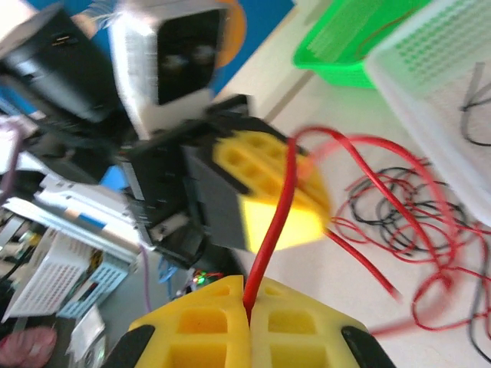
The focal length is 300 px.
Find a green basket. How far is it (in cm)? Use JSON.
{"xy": [333, 50], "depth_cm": 67.7}
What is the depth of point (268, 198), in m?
0.133
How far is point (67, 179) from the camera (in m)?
0.258
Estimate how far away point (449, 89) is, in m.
0.437
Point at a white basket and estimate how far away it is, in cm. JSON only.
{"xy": [60, 260], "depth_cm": 71.4}
